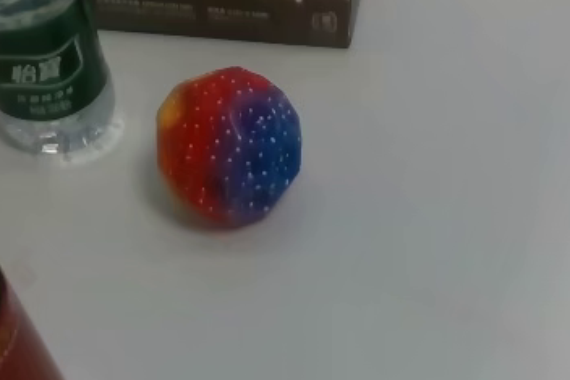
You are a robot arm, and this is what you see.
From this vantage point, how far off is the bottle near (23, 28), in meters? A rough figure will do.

approximately 0.43 meters

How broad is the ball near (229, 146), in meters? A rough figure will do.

approximately 0.06 meters

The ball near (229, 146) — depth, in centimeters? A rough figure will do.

approximately 42 centimeters

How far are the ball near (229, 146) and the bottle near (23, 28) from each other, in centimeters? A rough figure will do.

approximately 11 centimeters

